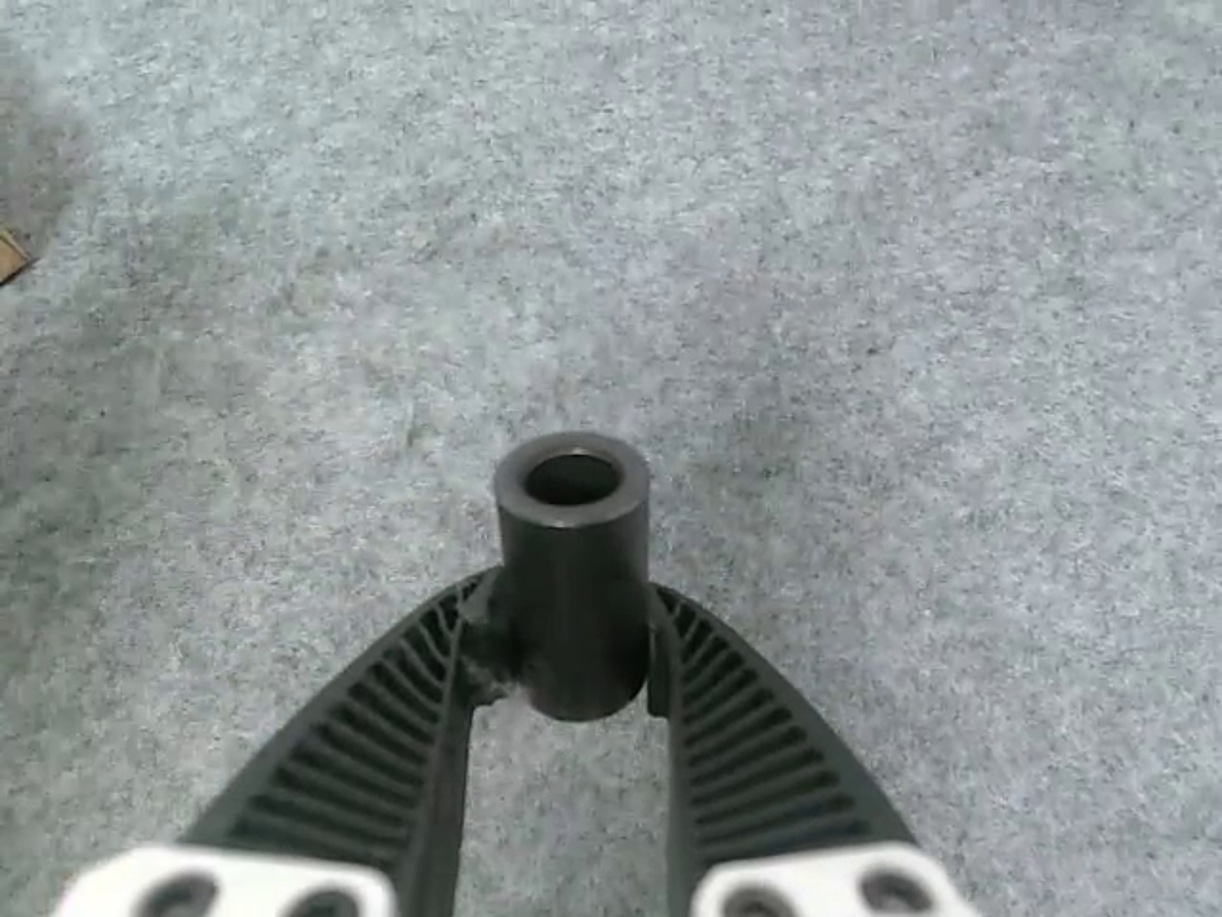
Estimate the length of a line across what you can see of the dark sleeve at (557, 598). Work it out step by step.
Actual size ~ 4.2 cm
Endpoints: (557, 432), (557, 719)
Apparent size = 719 - 432 = 287 px
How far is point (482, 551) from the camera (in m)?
0.253
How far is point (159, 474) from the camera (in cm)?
26.4
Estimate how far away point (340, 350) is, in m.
0.281
